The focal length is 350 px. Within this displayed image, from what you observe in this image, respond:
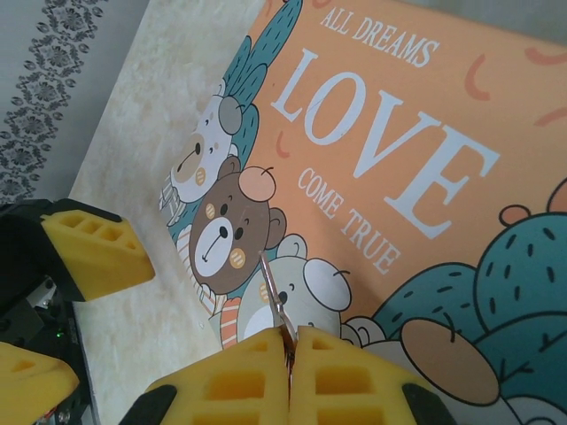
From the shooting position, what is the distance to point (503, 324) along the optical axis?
0.227 ft

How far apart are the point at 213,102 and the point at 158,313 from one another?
21.1cm

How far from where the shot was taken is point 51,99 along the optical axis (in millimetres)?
558

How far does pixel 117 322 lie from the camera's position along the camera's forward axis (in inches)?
13.93

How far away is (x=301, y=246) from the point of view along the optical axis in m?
0.110

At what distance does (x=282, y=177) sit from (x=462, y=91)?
0.061 meters

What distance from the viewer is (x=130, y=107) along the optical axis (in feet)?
1.512

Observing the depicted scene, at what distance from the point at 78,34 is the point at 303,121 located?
1.917 ft

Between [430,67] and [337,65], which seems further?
[337,65]

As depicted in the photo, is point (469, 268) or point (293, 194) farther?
point (293, 194)

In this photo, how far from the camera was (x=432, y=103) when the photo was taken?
8.8cm

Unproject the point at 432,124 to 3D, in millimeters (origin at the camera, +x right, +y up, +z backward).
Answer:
(37, 23, -87)

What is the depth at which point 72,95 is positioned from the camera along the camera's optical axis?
0.571 m

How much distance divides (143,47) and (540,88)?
20.22 inches

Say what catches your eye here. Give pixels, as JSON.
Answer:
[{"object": "thin silvery key", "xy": [273, 297]}]

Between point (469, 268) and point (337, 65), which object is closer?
point (469, 268)

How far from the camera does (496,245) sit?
0.238 feet

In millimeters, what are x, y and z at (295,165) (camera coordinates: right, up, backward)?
(4, 17, -119)
